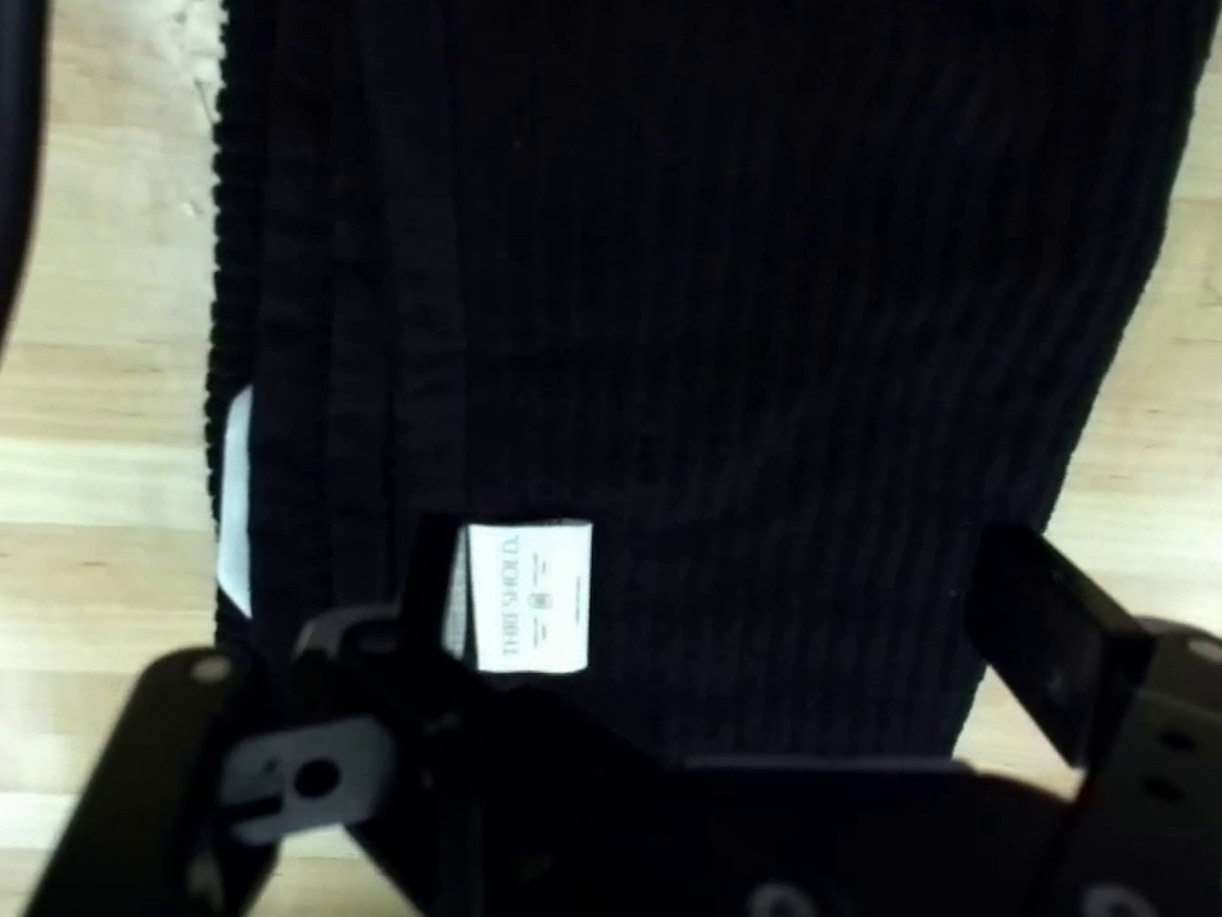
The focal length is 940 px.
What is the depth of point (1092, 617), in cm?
12.4
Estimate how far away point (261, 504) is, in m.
0.215
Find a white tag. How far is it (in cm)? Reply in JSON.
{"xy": [529, 559], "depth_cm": 22.2}
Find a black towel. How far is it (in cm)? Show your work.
Position in the image: (688, 253)
Endpoints: (209, 374), (1101, 374)
Apparent size = 1101 − 209 = 892 px
True size ≈ 19.8 cm
Distance from the camera = focal length × true size / apparent size = 940 × 19.8 / 892 = 20.9 cm
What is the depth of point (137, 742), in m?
0.095
